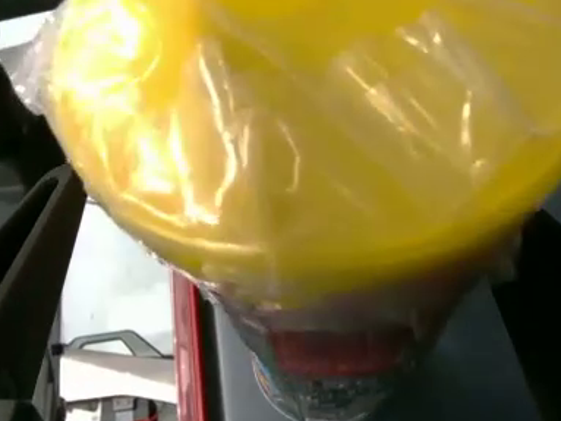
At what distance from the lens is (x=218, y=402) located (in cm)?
23.5

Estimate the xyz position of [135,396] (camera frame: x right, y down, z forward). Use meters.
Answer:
(-0.290, 0.371, 0.942)

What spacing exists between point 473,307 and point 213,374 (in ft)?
0.443

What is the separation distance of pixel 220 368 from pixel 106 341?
85.6 cm

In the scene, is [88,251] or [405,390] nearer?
[405,390]

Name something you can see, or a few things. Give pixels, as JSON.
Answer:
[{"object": "canister", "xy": [337, 121]}]

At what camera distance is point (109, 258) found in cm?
128.9

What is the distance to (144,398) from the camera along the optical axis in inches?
36.95

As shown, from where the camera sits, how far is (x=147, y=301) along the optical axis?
1.220m

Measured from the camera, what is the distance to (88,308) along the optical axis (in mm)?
1220

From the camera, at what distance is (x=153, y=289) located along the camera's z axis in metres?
1.235

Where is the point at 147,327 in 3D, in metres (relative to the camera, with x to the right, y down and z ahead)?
(-0.336, 0.295, 1.186)

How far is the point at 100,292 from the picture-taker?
1242 millimetres

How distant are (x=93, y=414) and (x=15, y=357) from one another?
3.254ft

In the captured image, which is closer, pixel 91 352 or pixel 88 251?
pixel 91 352

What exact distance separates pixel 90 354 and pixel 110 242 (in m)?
0.413

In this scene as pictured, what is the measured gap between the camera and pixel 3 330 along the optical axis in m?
0.076
